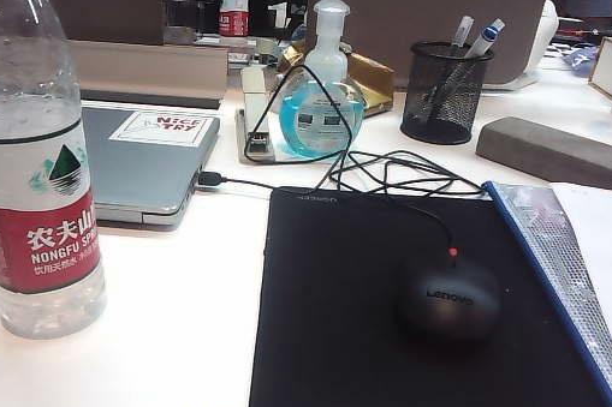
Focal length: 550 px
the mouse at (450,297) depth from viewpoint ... 33 centimeters
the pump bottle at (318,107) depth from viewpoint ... 56 centimeters
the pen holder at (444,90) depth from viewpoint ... 62 centimeters
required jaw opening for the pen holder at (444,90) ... 8 centimeters
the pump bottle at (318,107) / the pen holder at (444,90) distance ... 16 centimeters
